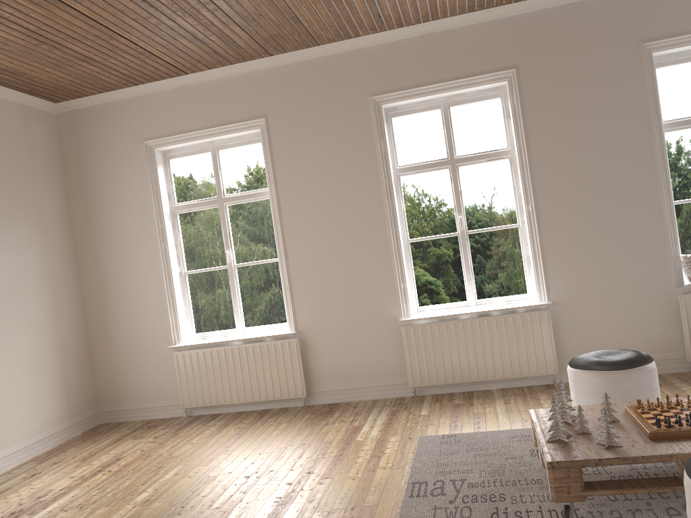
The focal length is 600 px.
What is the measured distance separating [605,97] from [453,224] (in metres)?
1.56

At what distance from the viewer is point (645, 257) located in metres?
4.73

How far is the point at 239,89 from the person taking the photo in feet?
17.6

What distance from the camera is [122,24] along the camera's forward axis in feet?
13.7

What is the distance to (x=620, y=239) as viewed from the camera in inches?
188

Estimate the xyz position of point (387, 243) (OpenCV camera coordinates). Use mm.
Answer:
(363, -131, 5150)

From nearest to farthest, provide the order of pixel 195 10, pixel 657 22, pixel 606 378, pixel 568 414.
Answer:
1. pixel 568 414
2. pixel 606 378
3. pixel 195 10
4. pixel 657 22

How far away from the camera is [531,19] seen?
484cm

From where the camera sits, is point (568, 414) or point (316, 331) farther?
point (316, 331)

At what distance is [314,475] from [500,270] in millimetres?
2501

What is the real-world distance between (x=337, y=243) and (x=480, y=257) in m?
1.25

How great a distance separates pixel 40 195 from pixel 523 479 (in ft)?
15.3

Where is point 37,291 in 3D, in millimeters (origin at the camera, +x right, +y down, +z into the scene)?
(-2680, 285, 5207)

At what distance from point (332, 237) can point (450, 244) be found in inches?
40.8

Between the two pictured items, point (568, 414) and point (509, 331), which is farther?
point (509, 331)

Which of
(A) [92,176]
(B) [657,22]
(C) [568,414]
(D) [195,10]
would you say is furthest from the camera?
(A) [92,176]

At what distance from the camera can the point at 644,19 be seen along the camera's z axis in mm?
4672

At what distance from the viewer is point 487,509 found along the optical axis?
9.23 ft

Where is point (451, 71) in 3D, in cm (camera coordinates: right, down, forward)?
(89, -156, 499)

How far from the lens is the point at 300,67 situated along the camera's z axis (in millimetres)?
5251

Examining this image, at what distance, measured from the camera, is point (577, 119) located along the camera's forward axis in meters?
4.80

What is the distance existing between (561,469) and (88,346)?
15.4 feet

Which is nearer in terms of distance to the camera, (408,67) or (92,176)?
(408,67)
